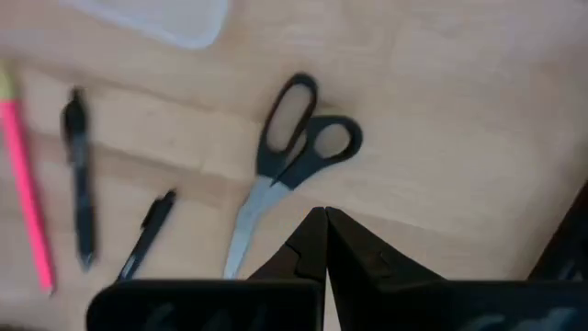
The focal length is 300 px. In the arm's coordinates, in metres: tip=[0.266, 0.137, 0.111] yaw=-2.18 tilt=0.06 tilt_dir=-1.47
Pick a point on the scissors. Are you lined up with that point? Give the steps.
Scissors: pixel (282, 175)
Going straight down, the gripper lands at: (303, 144)
Gap right in the picture ≈ -0.015 m
Gap up in the picture ≈ -0.022 m
Picture right, in the arm's axes = (cos(yaw), sin(yaw)) = (cos(-2.18), sin(-2.18)) = (-0.572, -0.820)
Picture up, in the arm's axes = (-sin(yaw), cos(yaw)) = (0.820, -0.572)
Move = gap right · picture right + gap up · picture up = -0.015 · (-0.572, -0.820) + (-0.022) · (0.820, -0.572) = (-0.009, 0.025) m
Goal = tip + move = (0.266, 0.137) + (-0.009, 0.025) = (0.257, 0.162) m
Length of the move = √((-0.009)² + 0.025²) = 0.027 m
Lined up (within 0.02 m)? 0.027 ≥ 0.02, so no
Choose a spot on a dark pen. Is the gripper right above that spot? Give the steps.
Dark pen: pixel (74, 115)
Going straight down, the gripper lands at: (303, 144)
Gap right in the picture ≈ -0.156 m
Gap up in the picture ≈ 0.021 m
Picture right, in the arm's axes = (cos(yaw), sin(yaw)) = (cos(-2.18), sin(-2.18)) = (-0.572, -0.820)
Picture up, in the arm's axes = (-sin(yaw), cos(yaw)) = (0.820, -0.572)
Move = gap right · picture right + gap up · picture up = -0.156 · (-0.572, -0.820) + 0.021 · (0.820, -0.572) = (0.106, 0.116) m
Goal = tip + move = (0.266, 0.137) + (0.106, 0.116) = (0.372, 0.253) m
Length of the move = √(0.106² + 0.116²) = 0.157 m
Lined up (within 0.02 m)? 0.157 ≥ 0.02, so no
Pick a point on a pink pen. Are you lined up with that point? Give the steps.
Pink pen: pixel (9, 102)
Going straight down, the gripper lands at: (303, 144)
Gap right in the picture ≈ -0.199 m
Gap up in the picture ≈ 0.030 m
Picture right, in the arm's axes = (cos(yaw), sin(yaw)) = (cos(-2.18), sin(-2.18)) = (-0.572, -0.820)
Picture up, in the arm's axes = (-sin(yaw), cos(yaw)) = (0.820, -0.572)
Move = gap right · picture right + gap up · picture up = -0.199 · (-0.572, -0.820) + 0.030 · (0.820, -0.572) = (0.138, 0.146) m
Goal = tip + move = (0.266, 0.137) + (0.138, 0.146) = (0.404, 0.283) m
Length of the move = √(0.138² + 0.146²) = 0.201 m
Lined up (within 0.02 m)? 0.201 ≥ 0.02, so no
